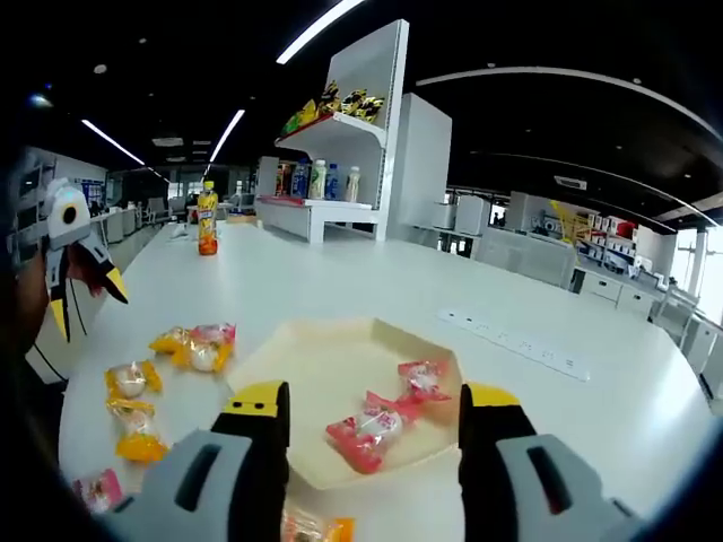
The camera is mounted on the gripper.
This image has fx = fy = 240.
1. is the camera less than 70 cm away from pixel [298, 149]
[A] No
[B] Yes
A
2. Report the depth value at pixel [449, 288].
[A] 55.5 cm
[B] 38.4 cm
A
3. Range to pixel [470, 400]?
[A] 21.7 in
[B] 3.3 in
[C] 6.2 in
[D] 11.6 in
B
